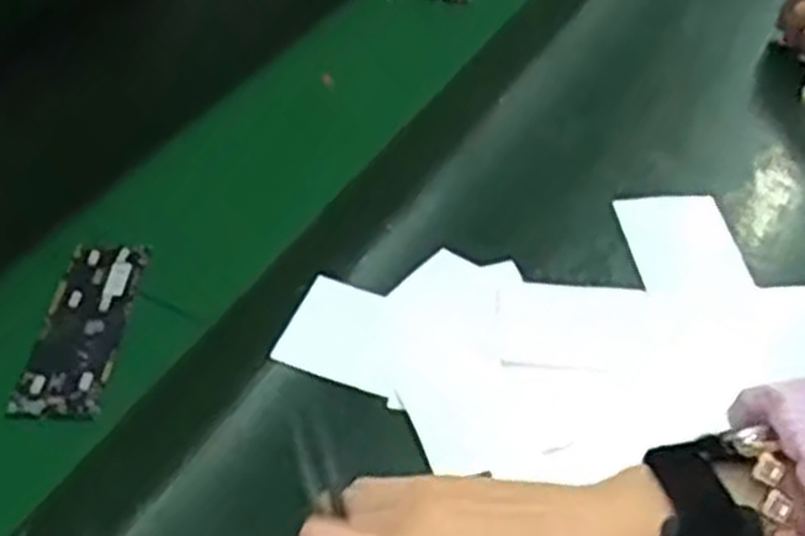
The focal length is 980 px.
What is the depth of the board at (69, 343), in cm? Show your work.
Edges: (111, 246), (52, 417)
Physical span ≈ 9.7 cm
Span in the image = √((111 − 52)² + (417 − 246)²) = 181 px
Depth = focal length × physical span ÷ span in the image = 980 × 9.7 ÷ 181 = 52.5 cm
